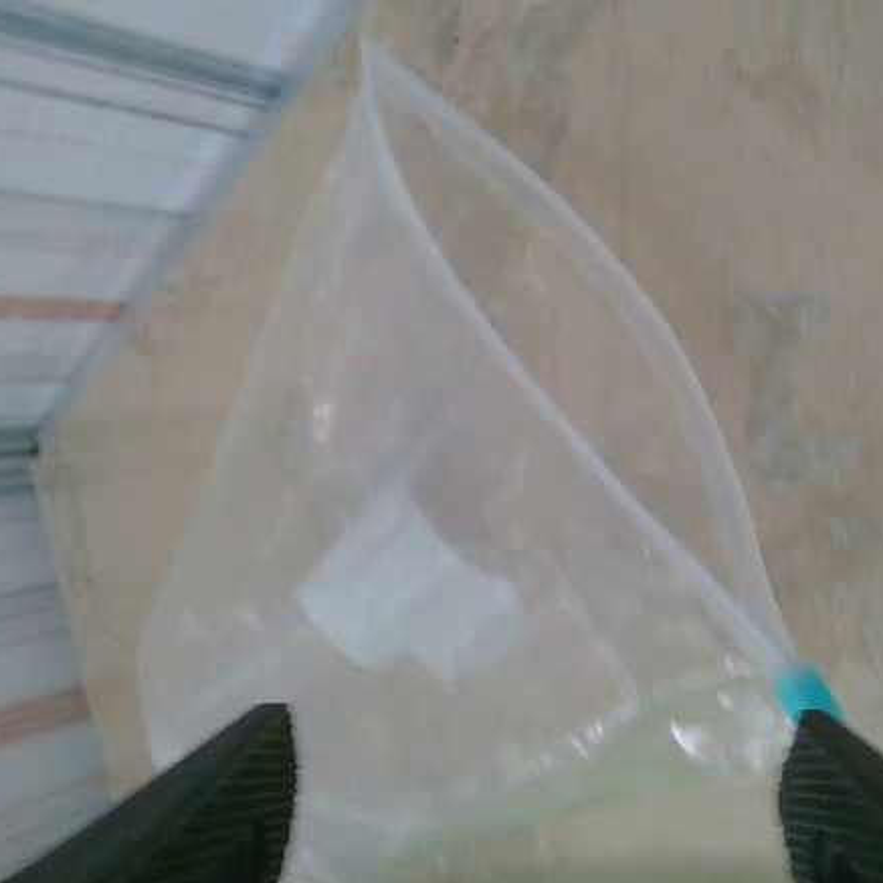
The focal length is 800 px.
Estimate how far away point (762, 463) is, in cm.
22.9
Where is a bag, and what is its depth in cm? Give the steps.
Location: (469, 544)
Endpoints: (313, 198), (511, 824)
Apparent span = √((511 − 313)² + (824 − 198)²) = 657 px
Actual span ≈ 29.0 cm
Depth = focal length × actual span / apparent span = 800 × 29.0 / 657 = 35.3 cm
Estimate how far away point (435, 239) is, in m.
0.31
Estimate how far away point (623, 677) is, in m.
0.28
